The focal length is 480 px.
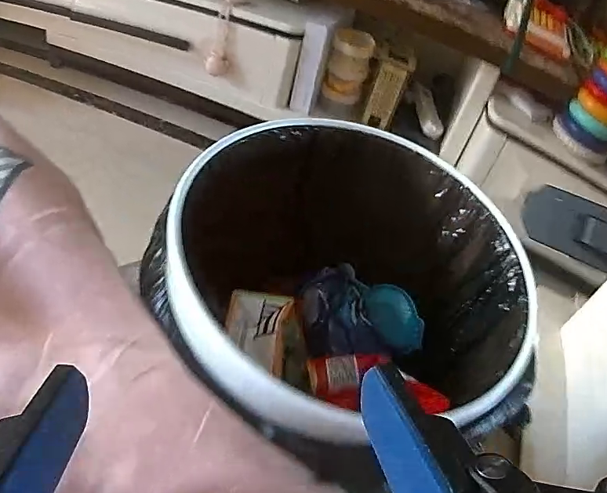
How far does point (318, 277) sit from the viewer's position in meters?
0.321

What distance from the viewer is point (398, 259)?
34.4cm

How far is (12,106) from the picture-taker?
3.361 ft

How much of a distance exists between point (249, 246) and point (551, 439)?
0.651 m

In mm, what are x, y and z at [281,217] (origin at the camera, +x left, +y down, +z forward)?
(15, -20, 328)

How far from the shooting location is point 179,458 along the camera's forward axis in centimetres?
16.5

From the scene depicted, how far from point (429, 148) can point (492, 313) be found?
2.844ft

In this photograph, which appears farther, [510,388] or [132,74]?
[132,74]

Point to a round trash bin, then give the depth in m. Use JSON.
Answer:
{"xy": [180, 272], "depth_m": 0.198}

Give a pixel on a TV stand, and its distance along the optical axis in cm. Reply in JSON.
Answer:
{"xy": [165, 21], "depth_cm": 97.5}

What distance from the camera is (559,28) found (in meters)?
0.823

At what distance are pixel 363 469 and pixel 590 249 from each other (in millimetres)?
124

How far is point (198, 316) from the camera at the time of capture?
0.188 meters

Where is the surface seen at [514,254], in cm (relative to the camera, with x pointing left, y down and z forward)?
(-12.6, 0.5, 26.8)

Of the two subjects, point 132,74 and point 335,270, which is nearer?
point 335,270

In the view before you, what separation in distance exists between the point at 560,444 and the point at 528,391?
0.594m

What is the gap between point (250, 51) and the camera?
3.177 feet

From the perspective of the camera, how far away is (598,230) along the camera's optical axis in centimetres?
13.1

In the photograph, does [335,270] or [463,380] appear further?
[335,270]
